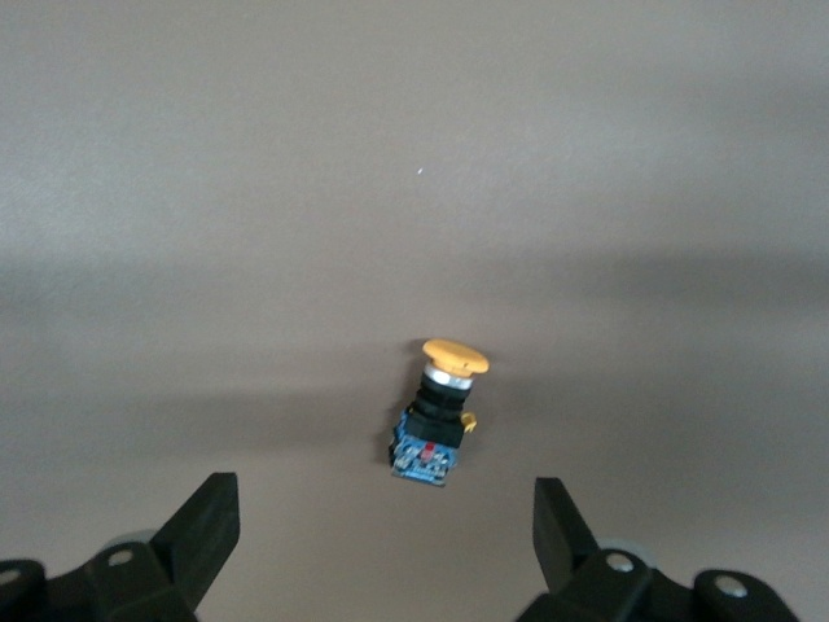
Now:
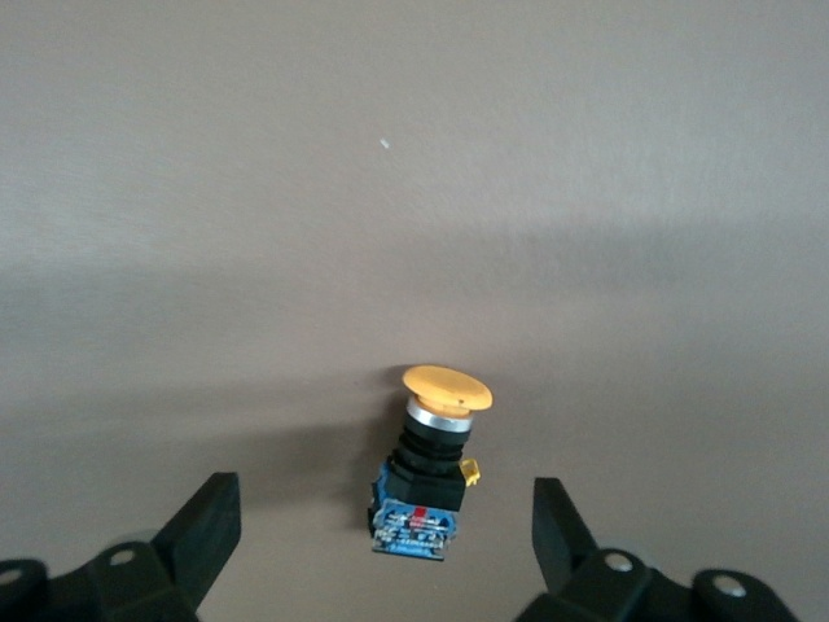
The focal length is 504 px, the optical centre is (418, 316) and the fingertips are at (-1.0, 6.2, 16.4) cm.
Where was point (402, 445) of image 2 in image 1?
[419, 397]
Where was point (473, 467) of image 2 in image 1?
[471, 418]
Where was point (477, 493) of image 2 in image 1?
[473, 436]
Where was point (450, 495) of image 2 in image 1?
[452, 436]
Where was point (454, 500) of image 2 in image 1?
[455, 440]
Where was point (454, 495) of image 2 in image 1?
[455, 436]
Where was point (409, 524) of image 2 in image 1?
[420, 456]
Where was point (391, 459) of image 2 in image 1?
[410, 407]
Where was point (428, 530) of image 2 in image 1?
[434, 462]
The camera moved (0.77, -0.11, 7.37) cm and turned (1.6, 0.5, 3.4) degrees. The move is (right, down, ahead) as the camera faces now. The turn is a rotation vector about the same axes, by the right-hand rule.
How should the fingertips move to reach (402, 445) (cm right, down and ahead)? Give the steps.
Match in image 1: (419, 397)
Lens distortion: small
With the camera's turn undone = (419, 397) rotated by (-1.6, -0.5, -3.4) degrees = (420, 411)
Parallax in y = 411 - 445 = -34 px
Pixels from centre = 411 - 316 = 95 px
Depth = (focal length * move down - pixels from centre * move ahead) / parallax = (504 * (-0.11) - 95 * 7.37) / (-34) = (-55.44 - 700.15) / (-34) = -755.59 / (-34) = 22.2 cm
Right of the camera = (x - centre x) * depth / focal length = (402 - 418) * 22.2 / 504 = -0.7 cm
Down from the camera = (y - centre y) * depth / focal length = (445 - 316) * 22.2 / 504 = 5.7 cm
Offset = (right, down, depth) - fingertips = (-0.7, 5.7, 22.2) - (-1.0, 6.2, 16.4) = (0.3, -0.5, 5.8) cm
Between the fingers? no
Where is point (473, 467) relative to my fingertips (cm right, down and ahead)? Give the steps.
Match in image 1: (471, 418)
Lens distortion: small
With the camera's turn undone = (471, 418) rotated by (-1.6, -0.5, -3.4) degrees = (473, 429)
Parallax in y = 429 - 467 = -38 px
Pixels from centre = 429 - 316 = 113 px
Depth = (focal length * move down - pixels from centre * move ahead) / parallax = (504 * (-0.11) - 113 * 7.37) / (-38) = (-55.44 - 832.81) / (-38) = -888.25 / (-38) = 23.4 cm
Right of the camera = (x - centre x) * depth / focal length = (473 - 418) * 23.4 / 504 = 2.6 cm
Down from the camera = (y - centre y) * depth / focal length = (467 - 316) * 23.4 / 504 = 7.0 cm
Offset = (right, down, depth) - fingertips = (2.6, 7.0, 23.4) - (-1.0, 6.2, 16.4) = (3.6, 0.8, 7.0) cm
Between the fingers? no
